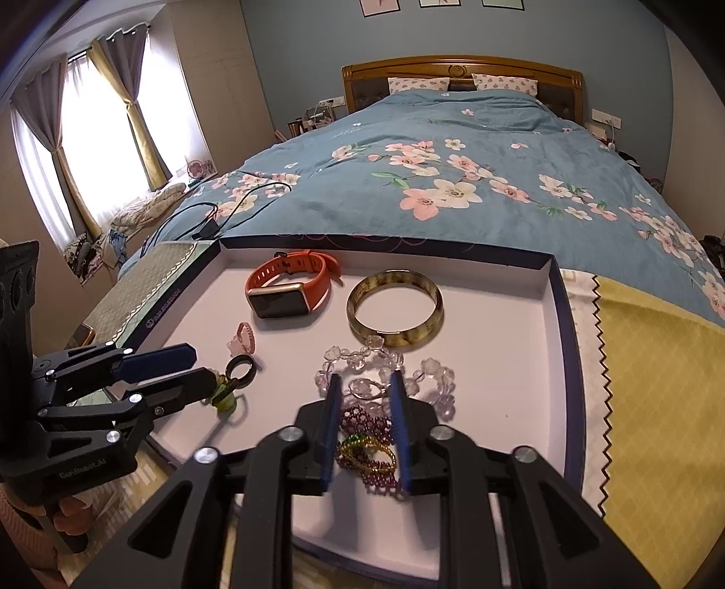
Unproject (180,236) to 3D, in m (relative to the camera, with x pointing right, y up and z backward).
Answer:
(-0.490, 0.206, -0.607)

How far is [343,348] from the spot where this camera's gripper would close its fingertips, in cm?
4.4

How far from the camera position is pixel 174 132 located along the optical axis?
64.11 inches

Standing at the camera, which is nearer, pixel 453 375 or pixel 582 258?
pixel 453 375

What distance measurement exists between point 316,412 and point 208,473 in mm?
45

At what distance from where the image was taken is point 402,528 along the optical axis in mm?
95

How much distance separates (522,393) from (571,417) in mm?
35

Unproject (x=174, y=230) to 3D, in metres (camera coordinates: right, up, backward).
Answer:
(-0.577, 0.253, -0.676)

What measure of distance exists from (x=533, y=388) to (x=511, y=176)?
607 millimetres

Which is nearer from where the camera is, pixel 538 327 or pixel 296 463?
pixel 296 463

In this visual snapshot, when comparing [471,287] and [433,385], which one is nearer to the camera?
[433,385]

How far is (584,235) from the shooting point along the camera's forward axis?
32.9 cm

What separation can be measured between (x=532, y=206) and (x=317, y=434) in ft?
1.656

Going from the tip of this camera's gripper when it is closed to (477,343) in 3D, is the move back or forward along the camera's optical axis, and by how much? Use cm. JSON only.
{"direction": "forward", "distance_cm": 2.6}

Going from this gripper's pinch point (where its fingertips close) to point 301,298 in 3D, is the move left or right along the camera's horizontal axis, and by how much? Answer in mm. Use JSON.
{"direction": "left", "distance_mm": 43}

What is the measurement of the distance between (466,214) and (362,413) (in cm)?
35.2

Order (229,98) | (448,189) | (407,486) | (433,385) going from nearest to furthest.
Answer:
(407,486), (433,385), (448,189), (229,98)

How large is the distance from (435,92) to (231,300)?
74.28 inches

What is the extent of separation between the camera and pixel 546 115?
3.302 feet

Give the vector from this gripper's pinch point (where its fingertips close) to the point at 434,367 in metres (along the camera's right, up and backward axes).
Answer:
(0.037, 0.007, -0.017)

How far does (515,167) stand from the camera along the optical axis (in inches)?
22.74

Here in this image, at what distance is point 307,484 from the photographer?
6.4 cm

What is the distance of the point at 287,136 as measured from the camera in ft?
7.646

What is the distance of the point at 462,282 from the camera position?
18.7cm

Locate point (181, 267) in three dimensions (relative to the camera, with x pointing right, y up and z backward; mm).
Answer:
(-231, 59, -295)

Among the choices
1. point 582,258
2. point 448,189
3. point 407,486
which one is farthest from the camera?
point 448,189

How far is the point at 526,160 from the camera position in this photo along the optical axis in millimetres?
622
